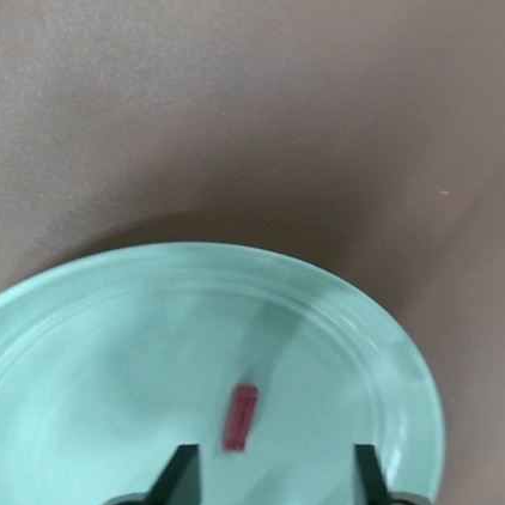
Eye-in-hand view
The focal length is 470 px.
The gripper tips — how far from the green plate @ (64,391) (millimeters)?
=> 79 millimetres
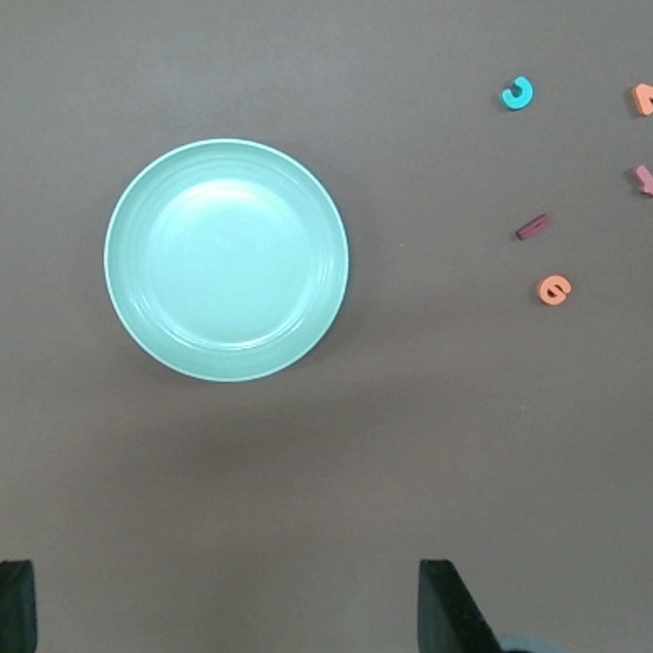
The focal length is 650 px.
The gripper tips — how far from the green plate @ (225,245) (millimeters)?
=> 401 millimetres
